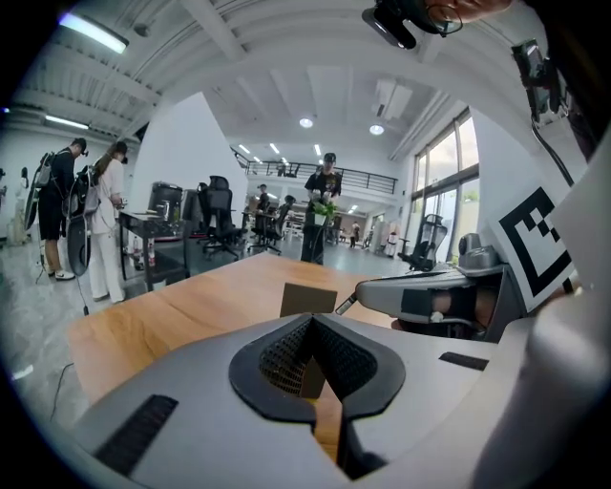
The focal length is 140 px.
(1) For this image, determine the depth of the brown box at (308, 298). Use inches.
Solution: Its depth is about 8.1 inches.
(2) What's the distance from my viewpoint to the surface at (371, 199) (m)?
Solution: It's roughly 5.485 metres from the lens.
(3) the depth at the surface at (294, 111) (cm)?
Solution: That's 431.0 centimetres.
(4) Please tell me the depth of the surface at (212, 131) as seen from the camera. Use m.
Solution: The surface at (212, 131) sits about 2.597 metres away.
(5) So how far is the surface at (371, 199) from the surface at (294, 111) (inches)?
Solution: roughly 181.5 inches
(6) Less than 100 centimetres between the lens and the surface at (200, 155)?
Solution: Nope
